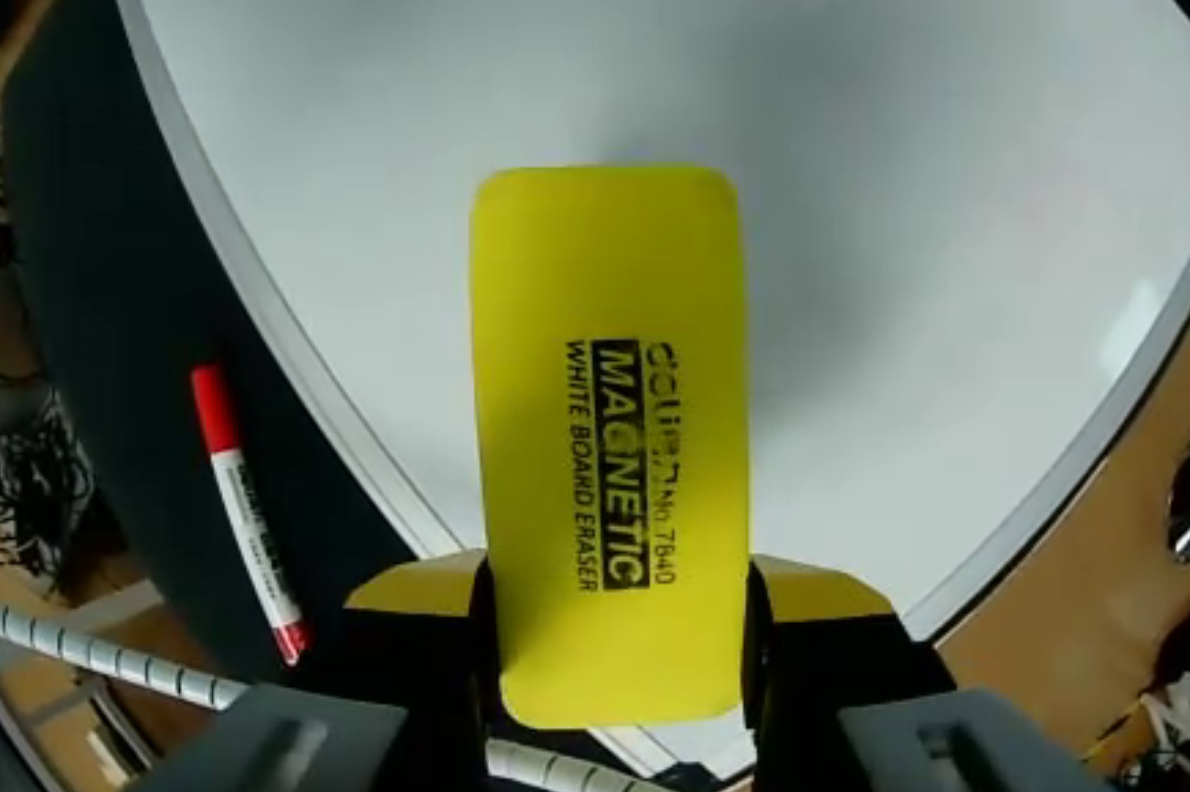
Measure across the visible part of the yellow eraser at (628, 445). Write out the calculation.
Physical span: about 4.3 cm
Endpoints: (481, 450), (747, 442)
Span in the image = sqrt((747 - 481)^2 + (450 - 442)^2) = 266 px
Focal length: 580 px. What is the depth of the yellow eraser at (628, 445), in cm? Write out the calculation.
Distance from the camera = focal length * physical span / span in the image = 580 * 4.3 / 266 = 9.4 cm
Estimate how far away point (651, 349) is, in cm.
9.3
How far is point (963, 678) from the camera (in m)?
0.19
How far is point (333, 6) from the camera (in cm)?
20.8
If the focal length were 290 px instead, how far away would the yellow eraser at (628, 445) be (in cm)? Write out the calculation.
Distance from the camera = focal length * physical span / span in the image = 290 * 4.3 / 266 = 4.7 cm
